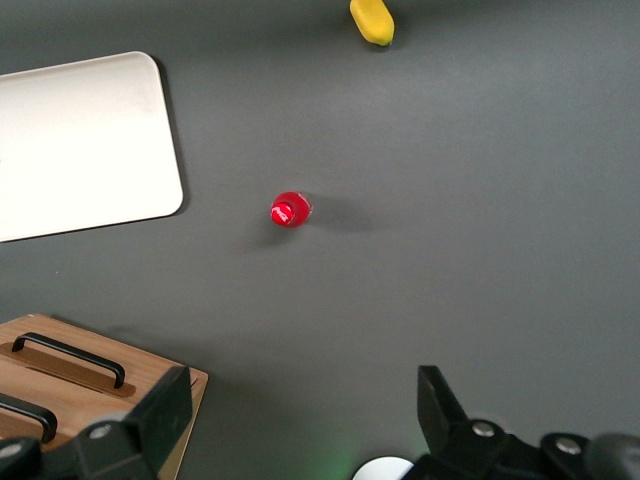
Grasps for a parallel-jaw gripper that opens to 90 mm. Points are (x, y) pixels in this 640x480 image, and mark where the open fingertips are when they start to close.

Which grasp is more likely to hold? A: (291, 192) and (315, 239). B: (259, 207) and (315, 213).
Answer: B

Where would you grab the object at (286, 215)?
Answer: [[280, 235], [301, 190]]

